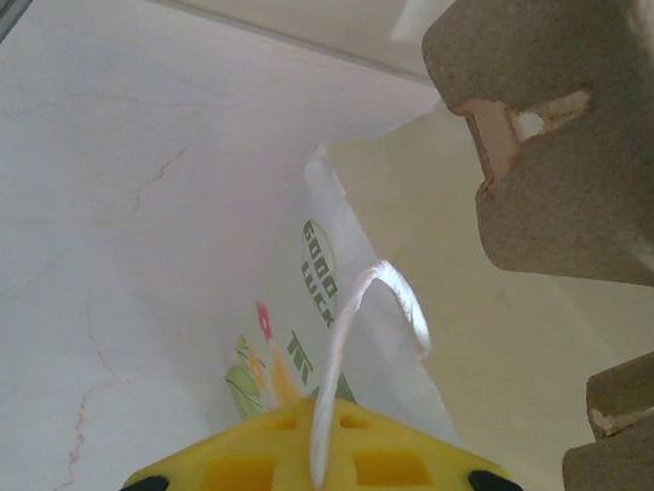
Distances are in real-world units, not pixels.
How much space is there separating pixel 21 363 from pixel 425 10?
58.7cm

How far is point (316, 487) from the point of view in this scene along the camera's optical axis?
61mm

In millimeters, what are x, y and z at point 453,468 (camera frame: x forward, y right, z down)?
(66, 17, 31)

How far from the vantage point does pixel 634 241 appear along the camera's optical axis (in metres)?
0.080

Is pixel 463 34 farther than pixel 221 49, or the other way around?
pixel 221 49

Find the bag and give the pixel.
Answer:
[322, 261]

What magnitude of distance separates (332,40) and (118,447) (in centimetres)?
55.5

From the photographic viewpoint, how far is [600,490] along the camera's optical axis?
0.347ft

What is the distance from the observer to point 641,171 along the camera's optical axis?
0.248 ft

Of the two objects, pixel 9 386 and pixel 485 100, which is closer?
pixel 485 100

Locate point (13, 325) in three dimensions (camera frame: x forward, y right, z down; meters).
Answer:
(0.340, -0.231, 0.059)

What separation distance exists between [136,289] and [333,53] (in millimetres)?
426

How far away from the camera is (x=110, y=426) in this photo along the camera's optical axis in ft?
1.067

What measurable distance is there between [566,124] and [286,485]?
75 millimetres

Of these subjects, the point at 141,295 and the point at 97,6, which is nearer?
the point at 141,295

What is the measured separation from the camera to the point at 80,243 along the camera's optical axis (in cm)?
38.8

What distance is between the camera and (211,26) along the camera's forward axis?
0.586 metres

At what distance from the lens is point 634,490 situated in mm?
98
